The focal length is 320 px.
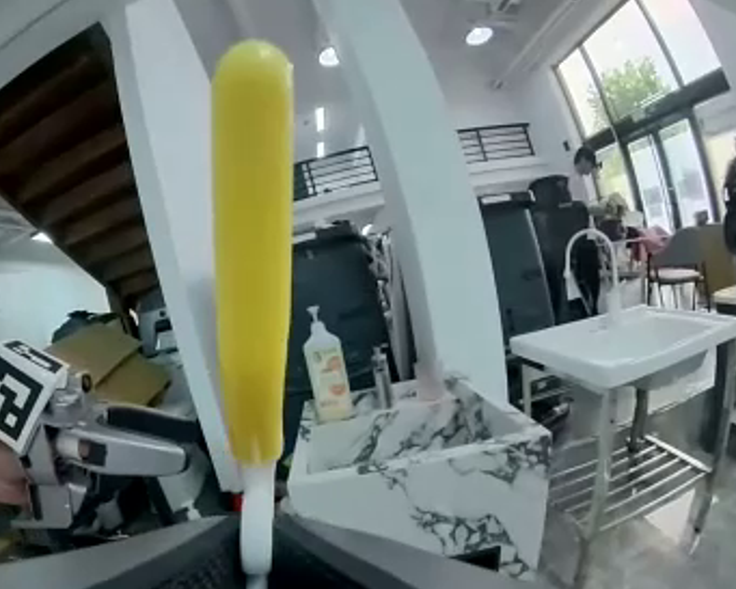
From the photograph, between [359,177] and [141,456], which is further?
[359,177]

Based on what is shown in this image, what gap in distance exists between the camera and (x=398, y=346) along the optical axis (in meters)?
1.684

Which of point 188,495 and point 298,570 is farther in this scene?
point 188,495

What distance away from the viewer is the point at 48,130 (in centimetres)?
140.4

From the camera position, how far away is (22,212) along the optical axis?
5.118ft

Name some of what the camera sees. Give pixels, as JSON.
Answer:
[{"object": "brush", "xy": [247, 255]}]

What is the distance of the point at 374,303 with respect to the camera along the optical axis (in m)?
1.270

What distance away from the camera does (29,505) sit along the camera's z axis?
0.447ft

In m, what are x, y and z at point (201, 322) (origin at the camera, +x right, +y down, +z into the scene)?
(-0.617, 0.090, 1.116)

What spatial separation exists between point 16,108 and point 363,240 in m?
2.183

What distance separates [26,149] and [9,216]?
1325mm

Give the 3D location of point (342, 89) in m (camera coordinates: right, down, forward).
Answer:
(-0.227, -3.002, 4.622)

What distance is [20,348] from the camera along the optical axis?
160mm

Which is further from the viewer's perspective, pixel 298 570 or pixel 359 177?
pixel 359 177

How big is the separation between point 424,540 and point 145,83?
1.817m

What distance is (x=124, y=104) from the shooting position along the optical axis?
40.98 inches

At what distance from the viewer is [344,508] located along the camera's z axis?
1.552ft

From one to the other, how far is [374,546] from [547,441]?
1.853 ft
